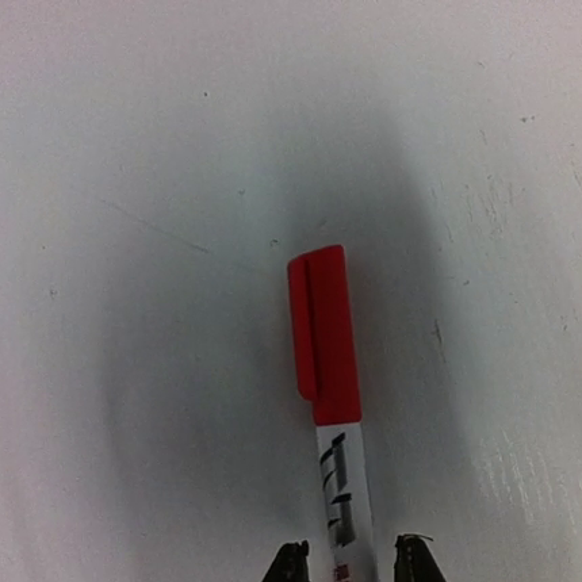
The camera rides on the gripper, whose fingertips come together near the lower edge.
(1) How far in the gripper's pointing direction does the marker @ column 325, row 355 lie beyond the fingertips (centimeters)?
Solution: Approx. 3.5 cm
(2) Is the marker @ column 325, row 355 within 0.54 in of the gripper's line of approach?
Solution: No
